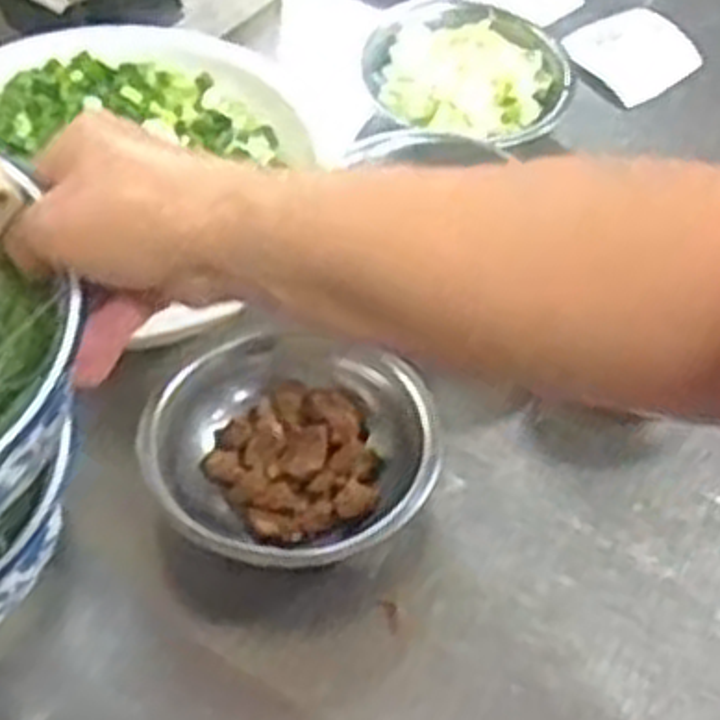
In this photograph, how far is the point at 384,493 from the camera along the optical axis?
23.67 inches

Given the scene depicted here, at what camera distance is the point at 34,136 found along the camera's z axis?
2.267 ft

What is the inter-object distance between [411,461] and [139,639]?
144mm

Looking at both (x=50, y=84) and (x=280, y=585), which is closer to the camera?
(x=280, y=585)

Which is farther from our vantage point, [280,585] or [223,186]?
[280,585]

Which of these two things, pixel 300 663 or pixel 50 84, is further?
pixel 50 84

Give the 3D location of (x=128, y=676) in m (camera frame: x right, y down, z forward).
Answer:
(-0.095, 0.133, 0.558)

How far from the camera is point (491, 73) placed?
2.477ft

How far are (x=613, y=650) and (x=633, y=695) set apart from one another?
2.2 cm

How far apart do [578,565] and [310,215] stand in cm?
26.1

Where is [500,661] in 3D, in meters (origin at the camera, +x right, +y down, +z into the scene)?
(0.062, 0.132, 0.563)

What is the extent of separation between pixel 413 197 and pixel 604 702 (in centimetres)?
26.8

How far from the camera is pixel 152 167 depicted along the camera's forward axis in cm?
43.5

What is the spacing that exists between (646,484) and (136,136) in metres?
0.30

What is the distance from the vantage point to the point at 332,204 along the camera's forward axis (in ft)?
1.32

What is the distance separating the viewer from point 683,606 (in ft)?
1.90

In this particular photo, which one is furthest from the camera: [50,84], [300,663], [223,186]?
[50,84]

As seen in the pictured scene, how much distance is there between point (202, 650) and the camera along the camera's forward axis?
57.0 cm

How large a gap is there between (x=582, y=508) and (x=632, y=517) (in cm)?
2.4

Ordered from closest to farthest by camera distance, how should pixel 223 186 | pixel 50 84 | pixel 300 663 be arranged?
pixel 223 186, pixel 300 663, pixel 50 84

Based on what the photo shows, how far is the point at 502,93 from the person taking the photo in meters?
0.76

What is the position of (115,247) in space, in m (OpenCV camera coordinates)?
(-0.077, -0.036, 0.425)

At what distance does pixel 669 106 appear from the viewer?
31.87 inches
